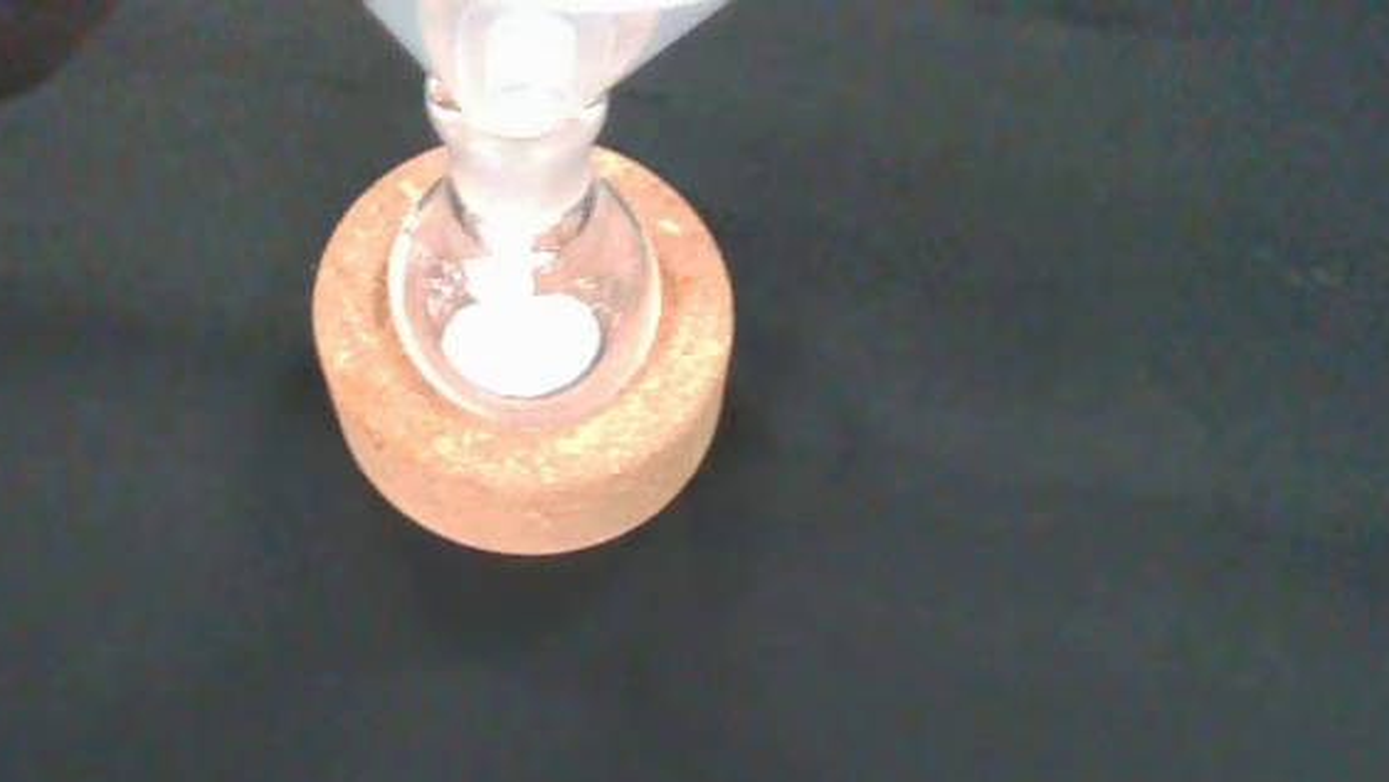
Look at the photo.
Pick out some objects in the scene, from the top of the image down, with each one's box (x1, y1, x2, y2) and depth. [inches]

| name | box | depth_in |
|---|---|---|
| glass hourglass | [365, 0, 725, 427] | 10.6 |
| round cork base | [313, 148, 733, 555] | 10.9 |

